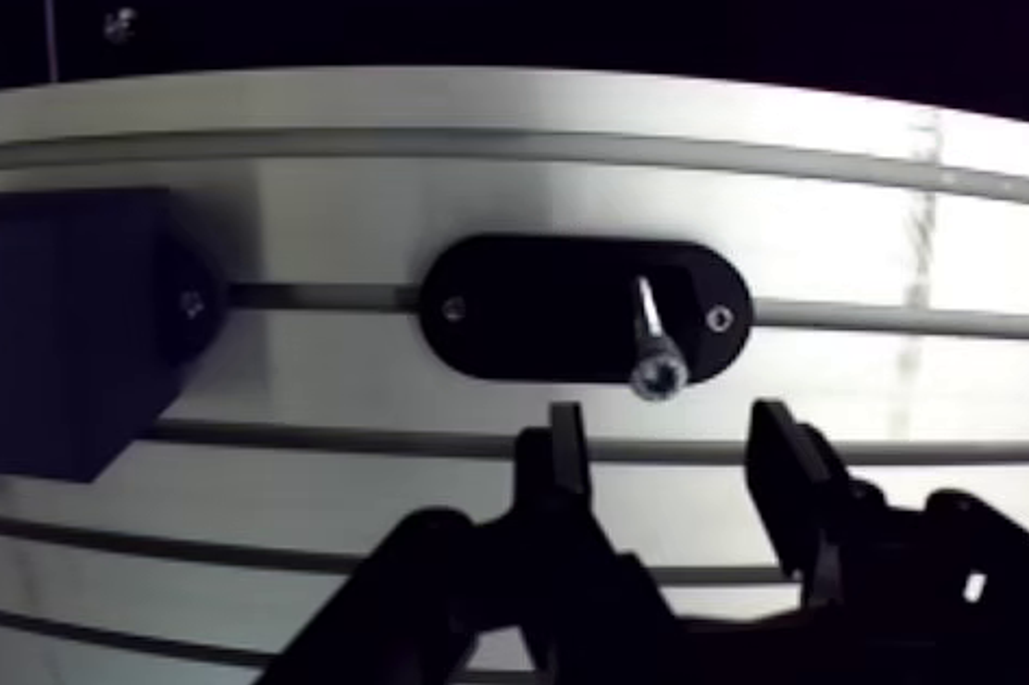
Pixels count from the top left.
the holder at pixel (540, 312) width across: 0.045 m.
the holder at pixel (540, 312) camera range: 0.255 m.
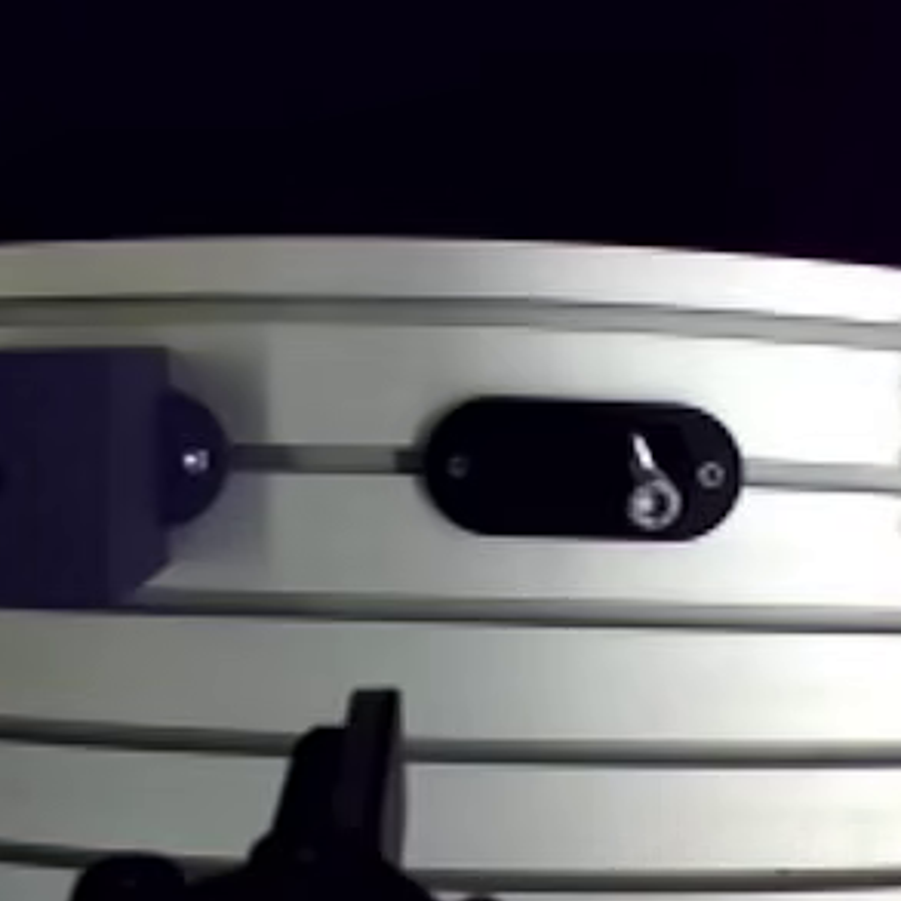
the black oval holder at pixel (542, 468) width across: 0.044 m.
the slotted table at pixel (727, 684) camera range: 0.406 m.
